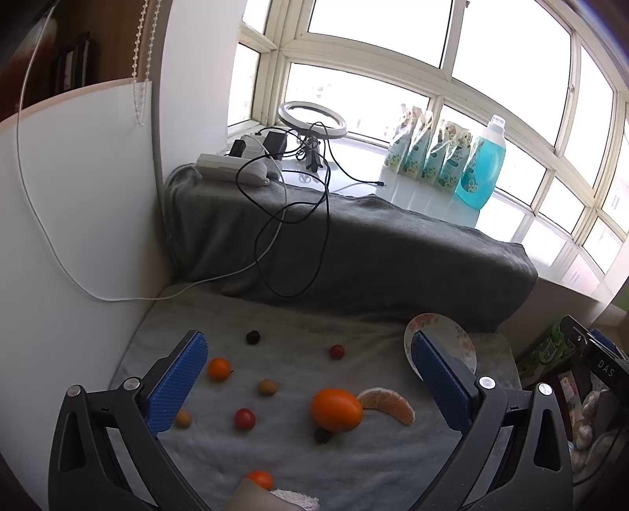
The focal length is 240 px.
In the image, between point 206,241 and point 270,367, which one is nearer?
point 270,367

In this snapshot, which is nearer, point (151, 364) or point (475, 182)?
point (151, 364)

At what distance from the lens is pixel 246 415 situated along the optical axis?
27.2cm

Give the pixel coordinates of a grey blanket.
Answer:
[366, 468]

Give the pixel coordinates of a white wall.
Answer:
(71, 236)

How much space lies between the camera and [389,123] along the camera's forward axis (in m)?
0.938

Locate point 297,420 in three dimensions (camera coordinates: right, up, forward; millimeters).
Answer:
(-19, -232, 299)

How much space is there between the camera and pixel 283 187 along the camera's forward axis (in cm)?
40.6

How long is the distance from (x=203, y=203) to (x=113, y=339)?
27.5cm

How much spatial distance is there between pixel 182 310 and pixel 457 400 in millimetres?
446

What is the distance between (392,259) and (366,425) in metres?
0.277

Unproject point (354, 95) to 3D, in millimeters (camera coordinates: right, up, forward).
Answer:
(196, 727, 872)

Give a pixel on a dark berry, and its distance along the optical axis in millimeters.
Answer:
(252, 337), 379 millimeters

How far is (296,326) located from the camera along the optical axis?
1.404ft

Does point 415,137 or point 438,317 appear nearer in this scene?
point 438,317

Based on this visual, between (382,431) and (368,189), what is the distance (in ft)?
1.560

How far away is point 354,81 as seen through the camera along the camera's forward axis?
2.716 ft

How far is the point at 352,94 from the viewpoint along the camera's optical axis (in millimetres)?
871

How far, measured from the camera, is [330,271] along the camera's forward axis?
42.6 cm

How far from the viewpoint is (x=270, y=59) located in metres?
0.719
